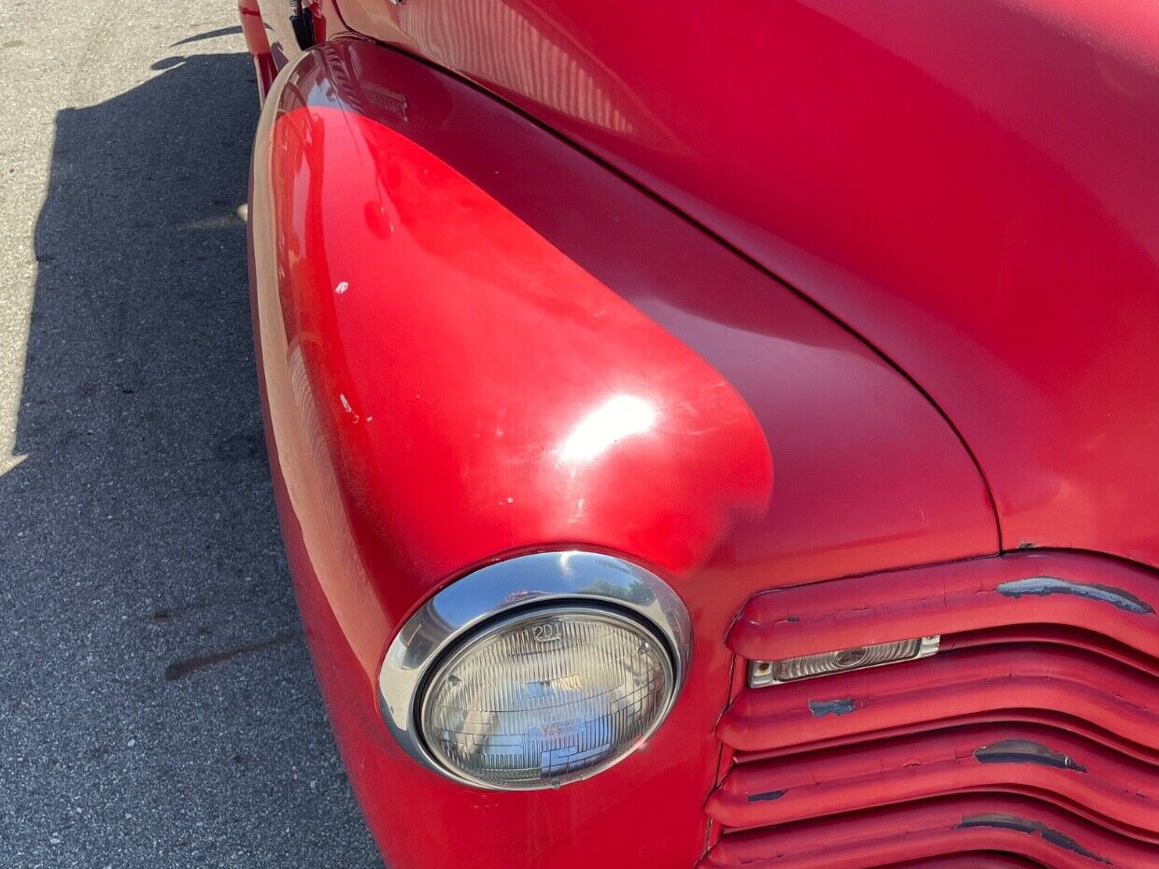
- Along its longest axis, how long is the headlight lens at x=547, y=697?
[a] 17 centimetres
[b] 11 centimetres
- [a] 17 centimetres
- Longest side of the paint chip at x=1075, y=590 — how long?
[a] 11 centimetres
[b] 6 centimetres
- [a] 11 centimetres
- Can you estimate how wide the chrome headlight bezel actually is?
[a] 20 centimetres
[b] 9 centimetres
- [a] 20 centimetres
